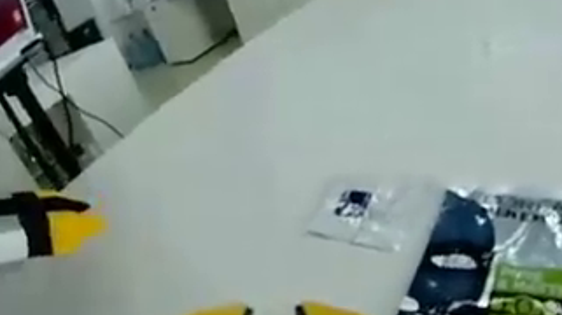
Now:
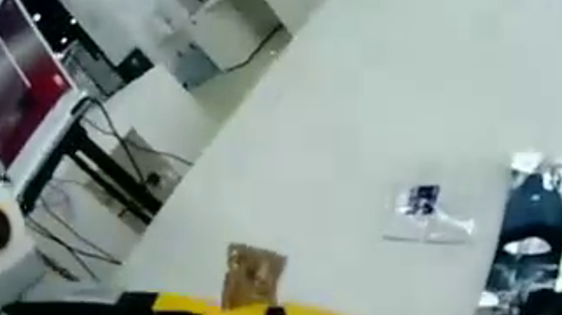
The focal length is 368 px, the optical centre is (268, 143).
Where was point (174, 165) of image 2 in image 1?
[99, 139]
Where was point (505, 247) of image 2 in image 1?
[431, 259]
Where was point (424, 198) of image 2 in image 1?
[355, 203]
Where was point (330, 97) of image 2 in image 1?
[275, 98]
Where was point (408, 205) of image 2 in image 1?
[337, 206]
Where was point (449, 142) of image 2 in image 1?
[387, 158]
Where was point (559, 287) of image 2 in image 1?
[482, 303]
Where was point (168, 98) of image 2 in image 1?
[111, 74]
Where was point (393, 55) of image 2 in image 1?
[346, 73]
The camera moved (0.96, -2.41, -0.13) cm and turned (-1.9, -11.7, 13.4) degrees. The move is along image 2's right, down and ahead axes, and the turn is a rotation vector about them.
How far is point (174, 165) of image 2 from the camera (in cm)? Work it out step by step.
Match in image 1: (99, 139)
Lens distortion: too large to triangulate
Estimated depth ≈ 203.3 cm
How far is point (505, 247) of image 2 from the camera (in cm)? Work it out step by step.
Match in image 1: (431, 259)
Lens distortion: too large to triangulate
Estimated depth ≈ 16.1 cm
